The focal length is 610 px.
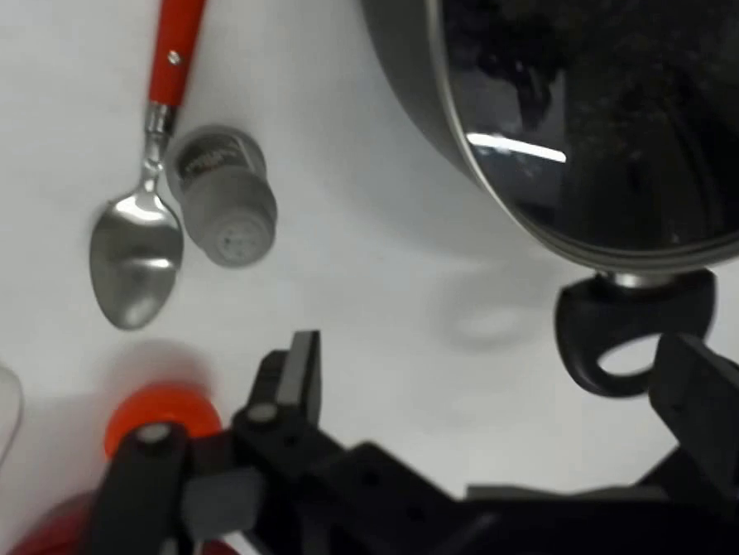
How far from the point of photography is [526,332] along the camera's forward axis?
386 millimetres

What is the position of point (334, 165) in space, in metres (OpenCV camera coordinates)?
(-0.017, -0.054, 0.292)

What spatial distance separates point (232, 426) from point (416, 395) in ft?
0.929

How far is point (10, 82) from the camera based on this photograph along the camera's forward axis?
23.7cm

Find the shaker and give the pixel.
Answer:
[225, 196]

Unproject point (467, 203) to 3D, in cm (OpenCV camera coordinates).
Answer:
(5.2, -3.9, 32.4)

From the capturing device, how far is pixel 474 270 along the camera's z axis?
0.348 meters

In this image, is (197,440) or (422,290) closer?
(197,440)

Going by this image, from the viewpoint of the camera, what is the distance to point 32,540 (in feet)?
1.067

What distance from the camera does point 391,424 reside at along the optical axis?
0.393 metres

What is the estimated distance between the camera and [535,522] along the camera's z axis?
0.291 feet

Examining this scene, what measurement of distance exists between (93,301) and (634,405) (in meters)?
0.382

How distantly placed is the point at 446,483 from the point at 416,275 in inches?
7.36

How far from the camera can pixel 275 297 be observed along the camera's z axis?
0.320 metres

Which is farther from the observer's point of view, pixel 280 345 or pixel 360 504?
pixel 280 345

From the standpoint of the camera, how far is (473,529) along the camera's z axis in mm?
80

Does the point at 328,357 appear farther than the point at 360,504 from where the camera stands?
Yes

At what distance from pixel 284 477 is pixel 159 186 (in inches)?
8.01
